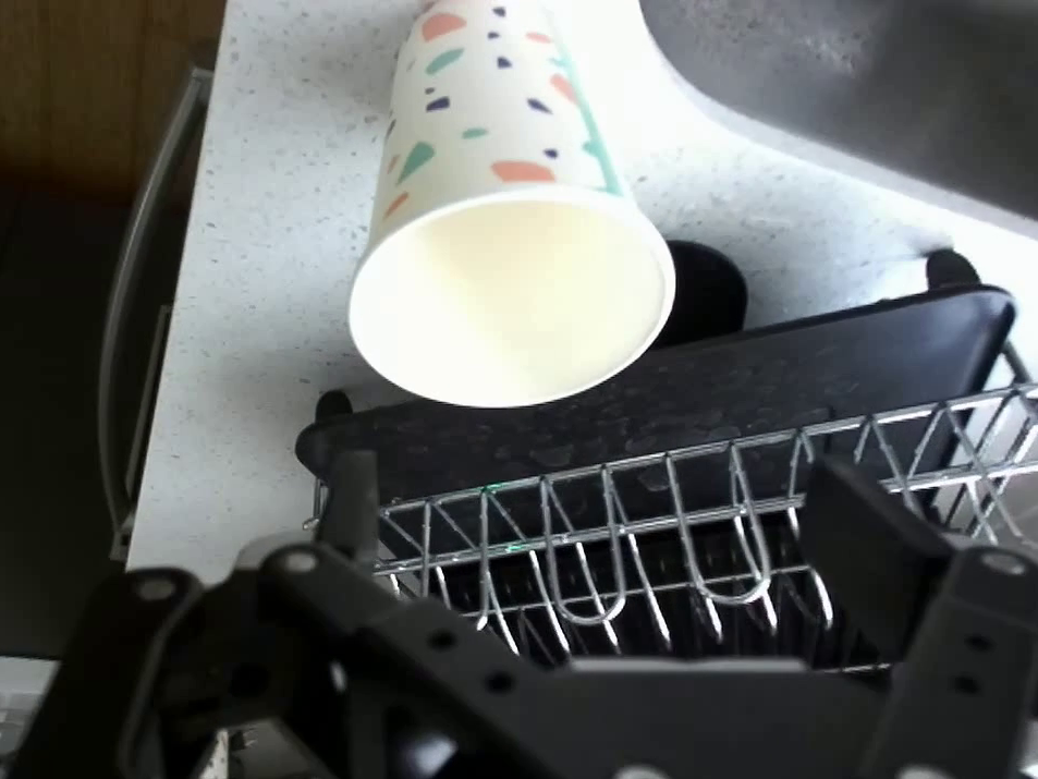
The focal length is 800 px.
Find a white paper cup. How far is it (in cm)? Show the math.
Position in the image: (512, 292)
Endpoints: (490, 407), (562, 45)
Apparent span = √((562 − 490)² + (407 − 45)²) = 369 px
Real span ≈ 10.9 cm
Depth = focal length × real span / apparent span = 800 × 10.9 / 369 = 23.6 cm
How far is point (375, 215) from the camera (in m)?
0.21
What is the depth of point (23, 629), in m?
0.93
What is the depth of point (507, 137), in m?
0.19
